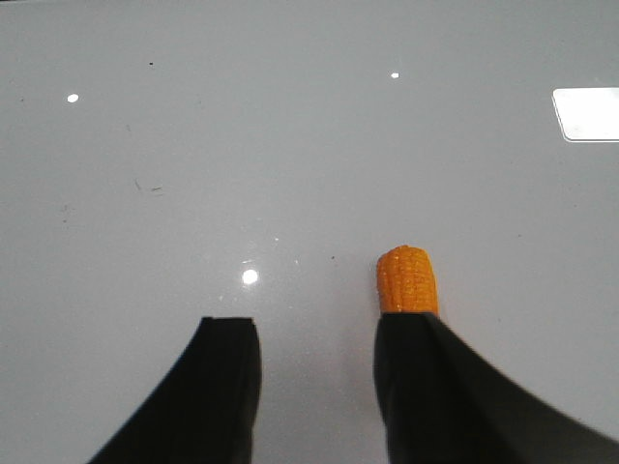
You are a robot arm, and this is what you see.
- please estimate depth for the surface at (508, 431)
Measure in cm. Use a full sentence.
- The estimated depth of the surface at (508, 431) from the camera is 7.3 centimetres.
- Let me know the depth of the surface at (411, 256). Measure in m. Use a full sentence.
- The surface at (411, 256) has a depth from the camera of 0.364 metres.
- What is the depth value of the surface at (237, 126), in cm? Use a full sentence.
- The depth of the surface at (237, 126) is 53.4 centimetres.
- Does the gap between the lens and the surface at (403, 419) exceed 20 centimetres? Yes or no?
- No
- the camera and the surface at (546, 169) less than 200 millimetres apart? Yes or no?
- No
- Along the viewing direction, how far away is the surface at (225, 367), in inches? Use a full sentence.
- The distance from the camera to the surface at (225, 367) is 3.6 inches.
